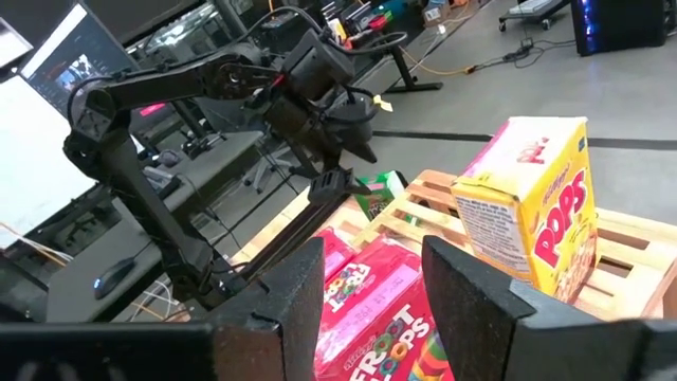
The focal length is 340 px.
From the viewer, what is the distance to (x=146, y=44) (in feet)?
10.641

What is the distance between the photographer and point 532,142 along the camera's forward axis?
0.185 m

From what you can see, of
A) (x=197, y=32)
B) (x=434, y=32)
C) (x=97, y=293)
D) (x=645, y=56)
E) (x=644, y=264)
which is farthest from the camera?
(x=434, y=32)

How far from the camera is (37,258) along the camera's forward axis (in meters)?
2.971

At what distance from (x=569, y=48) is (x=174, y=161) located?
292.3cm

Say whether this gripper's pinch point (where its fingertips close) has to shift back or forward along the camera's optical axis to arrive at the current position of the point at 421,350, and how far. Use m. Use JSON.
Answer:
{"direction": "forward", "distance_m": 0.062}

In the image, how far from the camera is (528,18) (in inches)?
129.22

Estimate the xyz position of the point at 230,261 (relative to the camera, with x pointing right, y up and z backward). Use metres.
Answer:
(-0.282, -0.176, -0.837)

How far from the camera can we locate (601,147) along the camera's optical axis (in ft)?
5.563

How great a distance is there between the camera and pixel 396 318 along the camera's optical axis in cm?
15.7

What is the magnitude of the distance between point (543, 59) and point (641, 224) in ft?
9.790

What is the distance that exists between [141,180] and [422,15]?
16.205ft

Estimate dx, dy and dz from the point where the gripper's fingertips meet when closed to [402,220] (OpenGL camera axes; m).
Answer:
(0.056, -0.016, -0.286)

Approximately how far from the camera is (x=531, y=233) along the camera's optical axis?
177mm

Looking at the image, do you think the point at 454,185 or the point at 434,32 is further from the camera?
the point at 434,32

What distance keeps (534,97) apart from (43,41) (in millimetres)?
2575

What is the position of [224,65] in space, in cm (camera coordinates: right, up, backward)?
(-14.6, 15.2, -41.2)

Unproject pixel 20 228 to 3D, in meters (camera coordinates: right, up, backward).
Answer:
(-2.777, -0.323, -2.895)

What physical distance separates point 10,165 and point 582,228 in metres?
3.899

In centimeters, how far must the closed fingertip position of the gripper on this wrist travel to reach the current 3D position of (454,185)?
9.9

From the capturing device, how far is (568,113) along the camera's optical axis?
2.022m

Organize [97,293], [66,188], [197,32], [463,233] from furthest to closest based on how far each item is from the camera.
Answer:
1. [197,32]
2. [66,188]
3. [97,293]
4. [463,233]

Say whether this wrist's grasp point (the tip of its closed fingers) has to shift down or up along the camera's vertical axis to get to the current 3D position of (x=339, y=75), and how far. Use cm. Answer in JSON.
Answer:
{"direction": "up", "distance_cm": 16.1}

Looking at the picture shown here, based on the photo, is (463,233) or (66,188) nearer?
(463,233)

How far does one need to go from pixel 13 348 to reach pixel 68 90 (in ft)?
4.860

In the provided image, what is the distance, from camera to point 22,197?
2.873 meters

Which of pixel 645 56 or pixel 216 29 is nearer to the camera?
pixel 645 56
